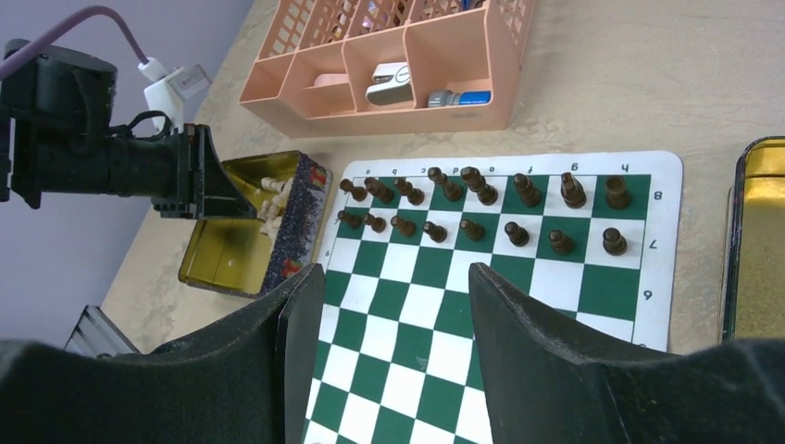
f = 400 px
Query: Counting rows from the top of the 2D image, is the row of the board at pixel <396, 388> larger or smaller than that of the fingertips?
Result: larger
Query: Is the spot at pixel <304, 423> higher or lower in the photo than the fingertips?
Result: lower
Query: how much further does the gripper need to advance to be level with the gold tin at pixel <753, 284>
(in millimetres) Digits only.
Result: 42
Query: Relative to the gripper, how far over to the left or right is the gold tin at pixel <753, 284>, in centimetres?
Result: right 21.6
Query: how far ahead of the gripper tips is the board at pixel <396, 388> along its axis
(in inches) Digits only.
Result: 1.1
